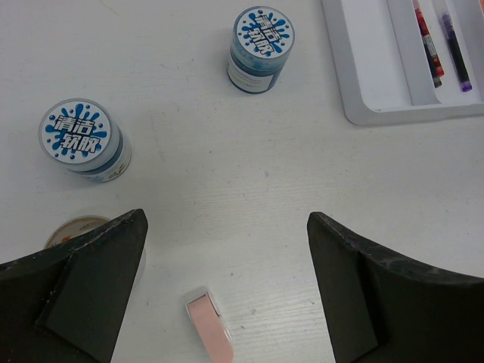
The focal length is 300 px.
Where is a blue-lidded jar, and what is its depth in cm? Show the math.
Location: (262, 39)
Endpoints: (231, 45), (289, 55)
Span in pixels = sqrt((289 - 231)^2 + (55 - 45)^2) = 59 px
True span: about 6.1 cm
Distance from the camera = focal length * true span / span in pixels = 300 * 6.1 / 59 = 31.0 cm
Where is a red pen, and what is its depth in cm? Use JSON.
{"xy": [424, 29], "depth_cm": 39.3}
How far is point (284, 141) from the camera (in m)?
0.35
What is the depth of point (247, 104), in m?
0.36
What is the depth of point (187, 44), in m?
0.36
